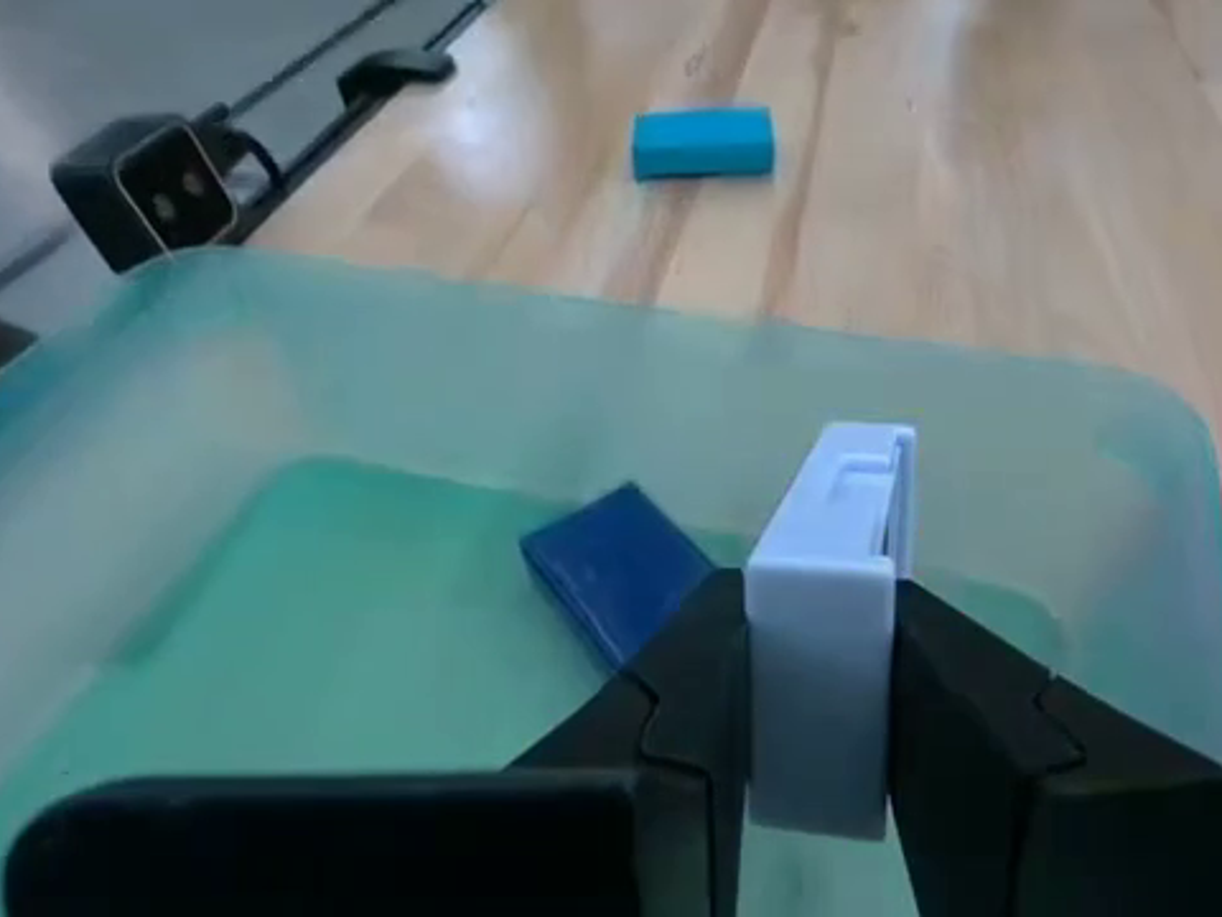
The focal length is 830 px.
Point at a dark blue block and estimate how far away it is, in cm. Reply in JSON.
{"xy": [614, 566], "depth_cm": 20.4}
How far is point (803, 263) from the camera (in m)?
0.32
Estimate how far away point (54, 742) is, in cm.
19.3
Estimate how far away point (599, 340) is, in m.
0.19
